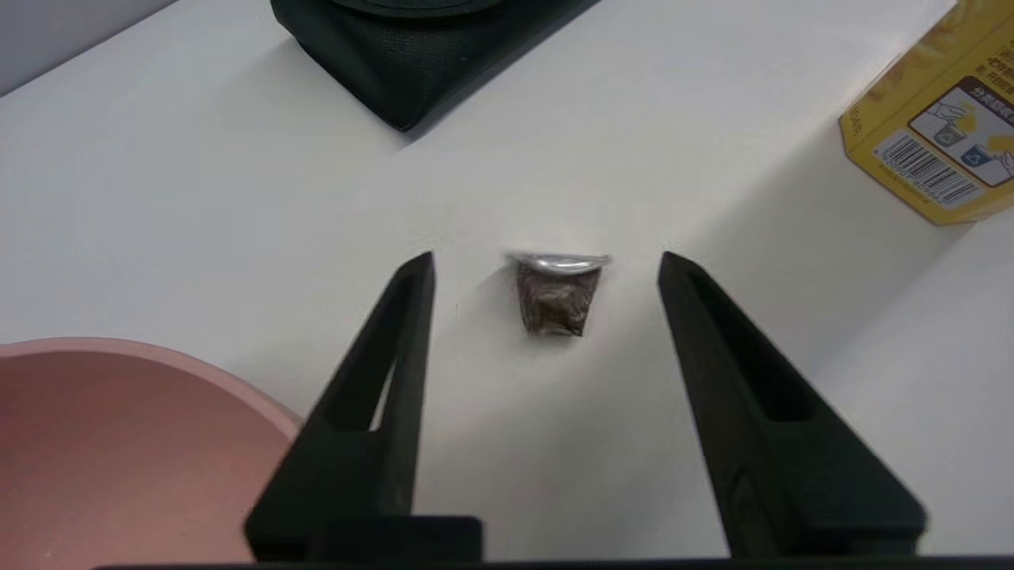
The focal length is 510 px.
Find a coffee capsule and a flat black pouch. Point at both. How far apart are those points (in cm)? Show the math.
Coffee capsule: pixel (556, 298), depth ≈ 16.8 cm
Flat black pouch: pixel (411, 47), depth ≈ 18.4 cm
Difference in the image plane ≈ 10.4 cm
Depth difference = 18.4 - 16.8 = 1.6 cm
Total distance = sqrt(difference in the image plane^2 + depth difference^2) = sqrt(10.4^2 + 1.6^2) = 10.5 cm
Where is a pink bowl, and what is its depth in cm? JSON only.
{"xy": [119, 428], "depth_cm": 13.7}
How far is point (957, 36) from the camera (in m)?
0.138
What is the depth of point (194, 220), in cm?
19.5
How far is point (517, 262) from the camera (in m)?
0.180
